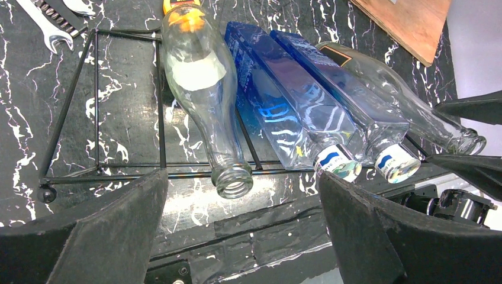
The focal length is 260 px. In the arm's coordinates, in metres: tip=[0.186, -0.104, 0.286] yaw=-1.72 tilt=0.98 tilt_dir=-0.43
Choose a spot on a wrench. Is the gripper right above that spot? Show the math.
Wrench: pixel (54, 35)
Spot straight below the gripper: (217, 170)
Offset right in the image ≈ -0.166 m
Offset up in the image ≈ 0.174 m
Image right, in the arm's axes = (cos(yaw), sin(yaw)) = (cos(-1.72), sin(-1.72)) = (-0.149, -0.989)
Image up, in the arm's axes = (-sin(yaw), cos(yaw)) = (0.989, -0.149)
Move = offset right × image right + offset up × image up = -0.166 × (-0.149, -0.989) + 0.174 × (0.989, -0.149) = (0.197, 0.138) m
Goal = tip + move = (0.186, -0.104) + (0.197, 0.138) = (0.383, 0.034) m
Length of the move = √(0.197² + 0.138²) = 0.241 m
Lined up (within 0.02 m)? 0.241 ≥ 0.02, so no
